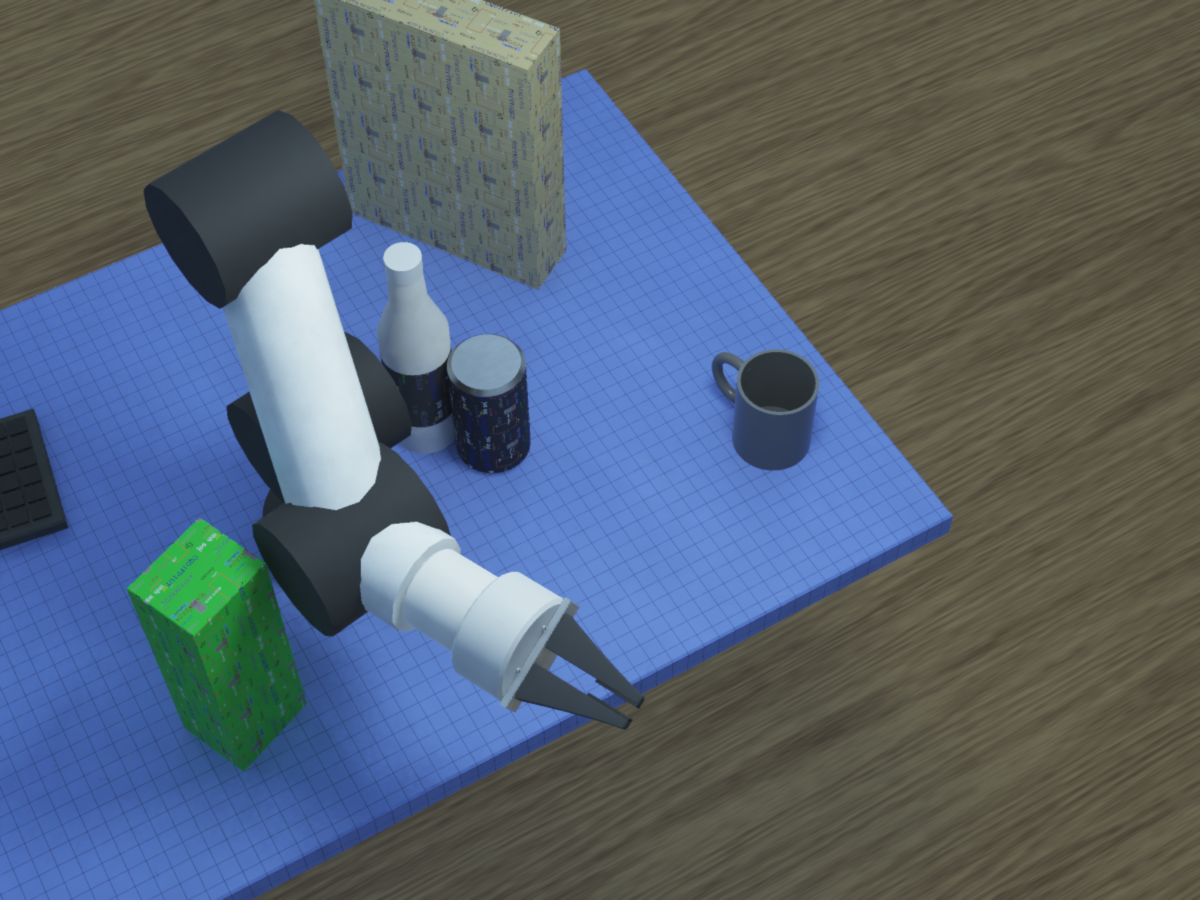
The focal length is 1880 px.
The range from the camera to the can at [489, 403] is 1.56 m.
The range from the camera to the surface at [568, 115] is 1.90 m.
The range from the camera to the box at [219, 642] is 1.34 m.
